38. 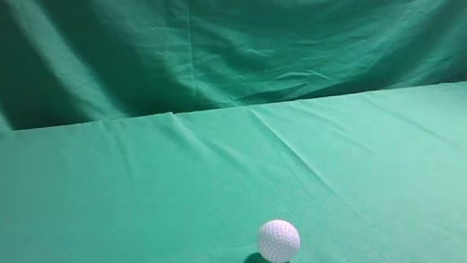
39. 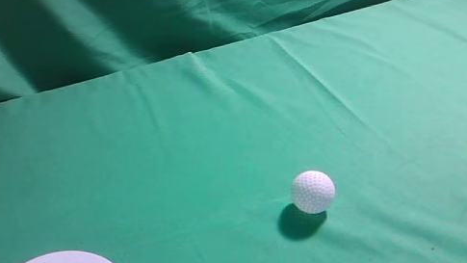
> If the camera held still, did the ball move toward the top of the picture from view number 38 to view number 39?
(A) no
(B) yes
B
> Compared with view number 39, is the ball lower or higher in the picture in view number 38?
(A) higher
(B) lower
B
